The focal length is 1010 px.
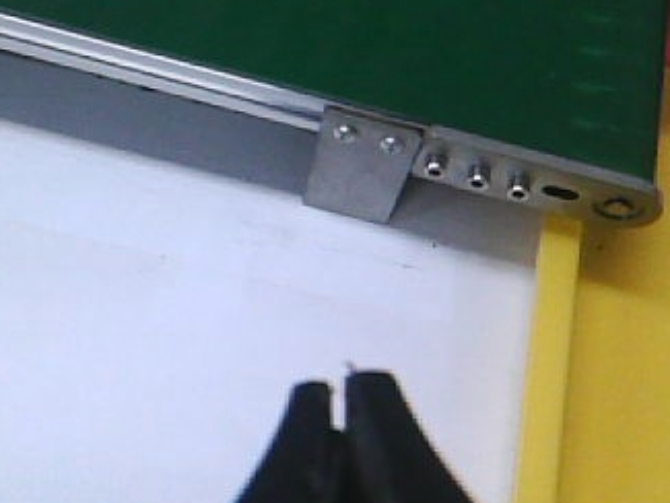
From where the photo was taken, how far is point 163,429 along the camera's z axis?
34.2 cm

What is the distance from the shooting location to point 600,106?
335 millimetres

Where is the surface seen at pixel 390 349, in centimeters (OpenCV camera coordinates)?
(2.0, 3.5, 36.5)

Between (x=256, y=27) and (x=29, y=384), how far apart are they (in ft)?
0.46

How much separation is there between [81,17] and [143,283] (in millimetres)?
96

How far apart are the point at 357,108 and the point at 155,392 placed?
0.12 metres

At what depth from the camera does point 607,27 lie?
34.8cm

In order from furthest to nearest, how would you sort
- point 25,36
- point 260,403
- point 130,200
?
point 130,200 → point 260,403 → point 25,36

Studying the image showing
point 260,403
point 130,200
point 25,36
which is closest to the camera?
point 25,36

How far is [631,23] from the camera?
350 mm

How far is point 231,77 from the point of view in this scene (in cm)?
32.2

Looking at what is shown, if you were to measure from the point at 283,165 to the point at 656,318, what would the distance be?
15.1 cm

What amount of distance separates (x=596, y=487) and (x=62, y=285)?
0.20 metres

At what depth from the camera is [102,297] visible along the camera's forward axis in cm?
35.8

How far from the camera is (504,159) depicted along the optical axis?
0.32 metres

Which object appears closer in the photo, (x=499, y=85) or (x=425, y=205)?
(x=499, y=85)

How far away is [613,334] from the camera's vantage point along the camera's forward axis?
37.7cm

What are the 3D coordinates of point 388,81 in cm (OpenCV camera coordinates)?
(1.7, -5.5, 32.7)

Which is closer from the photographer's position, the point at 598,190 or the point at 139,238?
the point at 598,190

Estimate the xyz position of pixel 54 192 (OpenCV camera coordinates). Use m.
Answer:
(-0.102, -0.022, 0.371)

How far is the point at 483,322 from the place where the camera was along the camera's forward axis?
373 millimetres

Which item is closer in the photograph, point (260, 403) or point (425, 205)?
point (260, 403)

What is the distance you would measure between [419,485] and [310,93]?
9.63 inches
